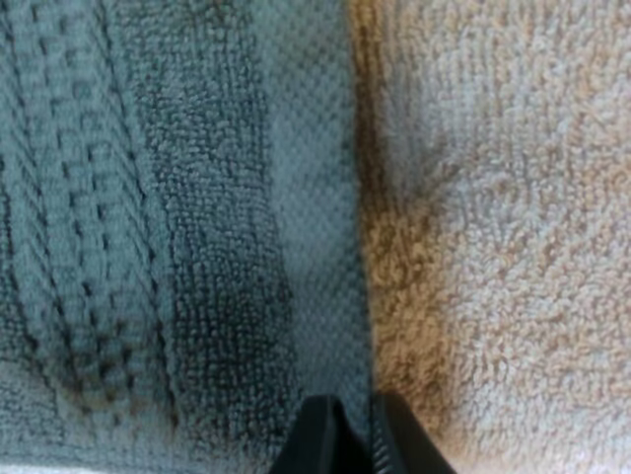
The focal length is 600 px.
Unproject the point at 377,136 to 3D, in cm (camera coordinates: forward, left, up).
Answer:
(11.3, -1.0, 2.1)

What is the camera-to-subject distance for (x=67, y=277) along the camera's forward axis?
0.128 meters

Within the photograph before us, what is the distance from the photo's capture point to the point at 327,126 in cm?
11.4

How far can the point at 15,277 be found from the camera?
129mm

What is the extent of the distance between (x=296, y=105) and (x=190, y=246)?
0.118ft

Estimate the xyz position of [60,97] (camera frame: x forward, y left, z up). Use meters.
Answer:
(0.120, 0.052, 0.030)

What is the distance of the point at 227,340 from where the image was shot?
126 millimetres

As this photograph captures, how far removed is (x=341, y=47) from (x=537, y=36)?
0.034m

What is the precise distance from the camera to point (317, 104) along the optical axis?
11.4cm

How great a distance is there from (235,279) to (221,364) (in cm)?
1.8

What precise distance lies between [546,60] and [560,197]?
2.4cm

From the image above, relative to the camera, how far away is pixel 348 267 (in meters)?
0.118

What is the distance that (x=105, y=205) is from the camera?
0.409 ft

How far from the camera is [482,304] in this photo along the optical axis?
0.388 ft

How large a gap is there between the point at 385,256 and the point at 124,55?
6.4cm

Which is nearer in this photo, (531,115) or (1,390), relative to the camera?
(531,115)

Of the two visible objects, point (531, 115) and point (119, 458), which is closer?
point (531, 115)

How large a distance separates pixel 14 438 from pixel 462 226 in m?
0.109

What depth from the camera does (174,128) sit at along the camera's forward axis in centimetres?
12.1

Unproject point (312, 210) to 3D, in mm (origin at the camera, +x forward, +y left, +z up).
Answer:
(118, 2, 7)
